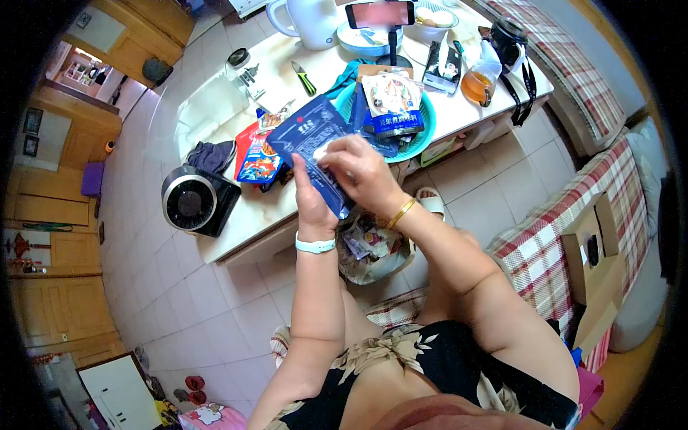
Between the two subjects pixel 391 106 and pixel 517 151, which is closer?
pixel 391 106

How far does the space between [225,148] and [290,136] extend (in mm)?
389

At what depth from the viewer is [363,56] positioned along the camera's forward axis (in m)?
0.494

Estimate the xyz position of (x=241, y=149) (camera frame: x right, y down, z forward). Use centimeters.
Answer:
(-26.8, -21.0, 52.2)

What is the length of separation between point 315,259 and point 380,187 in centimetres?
15.3

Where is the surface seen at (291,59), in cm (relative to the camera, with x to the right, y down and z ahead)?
(-17.1, -56.8, 56.7)

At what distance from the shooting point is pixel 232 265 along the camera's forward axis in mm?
1039

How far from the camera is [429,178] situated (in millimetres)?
871

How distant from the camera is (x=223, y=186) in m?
0.524

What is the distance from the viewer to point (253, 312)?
100.5 centimetres

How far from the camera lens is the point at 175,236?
3.729 feet

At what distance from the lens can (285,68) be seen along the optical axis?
1.857 feet

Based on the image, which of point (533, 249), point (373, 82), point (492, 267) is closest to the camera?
point (492, 267)

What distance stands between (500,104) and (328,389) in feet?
2.551

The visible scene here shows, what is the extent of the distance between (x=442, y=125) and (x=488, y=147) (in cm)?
54.5

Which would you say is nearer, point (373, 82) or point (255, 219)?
point (373, 82)

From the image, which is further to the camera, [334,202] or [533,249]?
[533,249]

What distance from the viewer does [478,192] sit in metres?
0.832

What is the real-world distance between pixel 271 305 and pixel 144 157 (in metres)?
1.666

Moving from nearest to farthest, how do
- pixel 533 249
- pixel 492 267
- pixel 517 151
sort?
pixel 492 267 → pixel 533 249 → pixel 517 151

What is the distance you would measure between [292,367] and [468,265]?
0.310 metres

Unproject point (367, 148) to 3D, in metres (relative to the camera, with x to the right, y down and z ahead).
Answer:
(0.036, -0.112, 0.297)

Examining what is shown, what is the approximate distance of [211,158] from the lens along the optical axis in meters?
0.547
